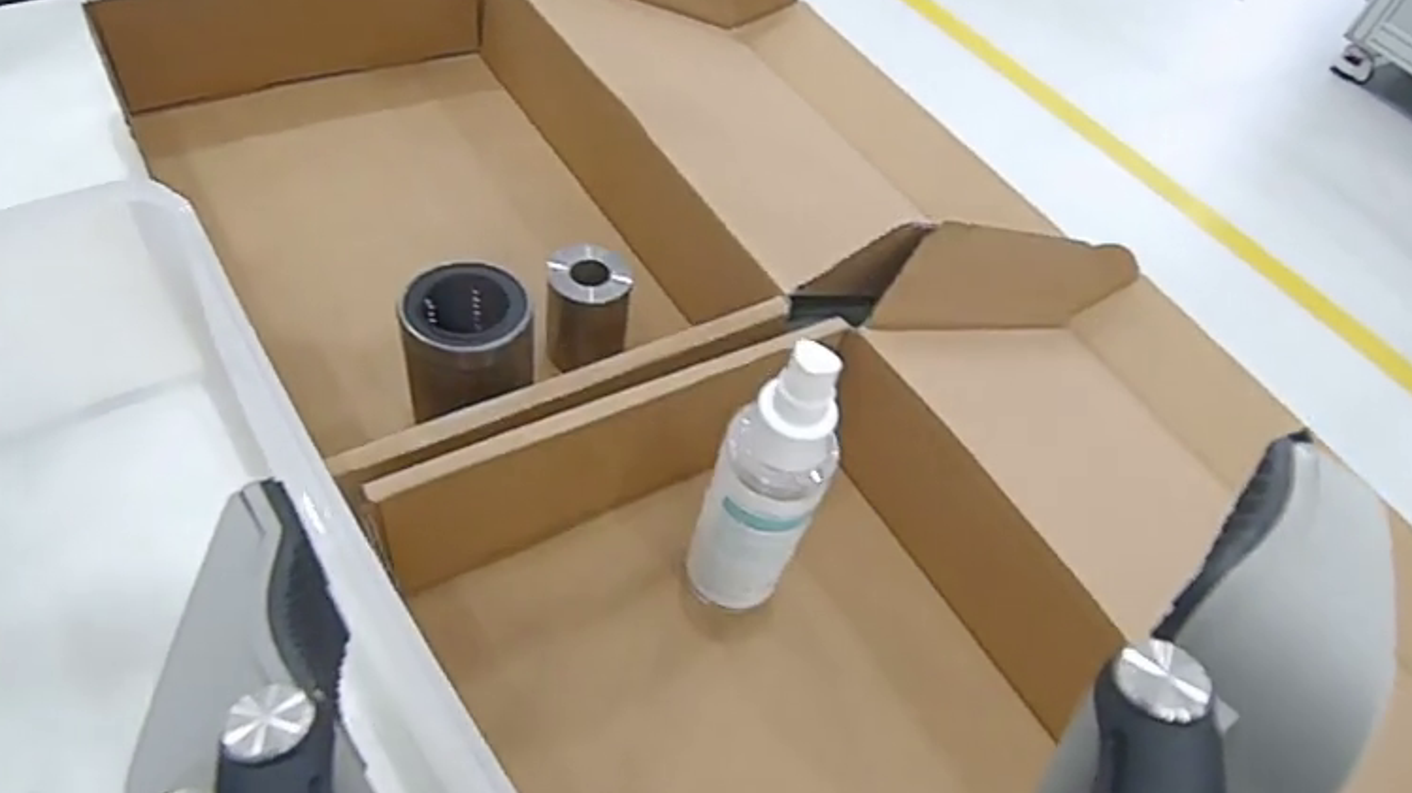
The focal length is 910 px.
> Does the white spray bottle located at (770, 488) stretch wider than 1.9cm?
Yes.
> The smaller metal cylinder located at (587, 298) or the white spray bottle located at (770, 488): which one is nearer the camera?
It looks like the white spray bottle is nearer.
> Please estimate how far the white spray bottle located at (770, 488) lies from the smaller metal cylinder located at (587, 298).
Best guess: 5.6in.
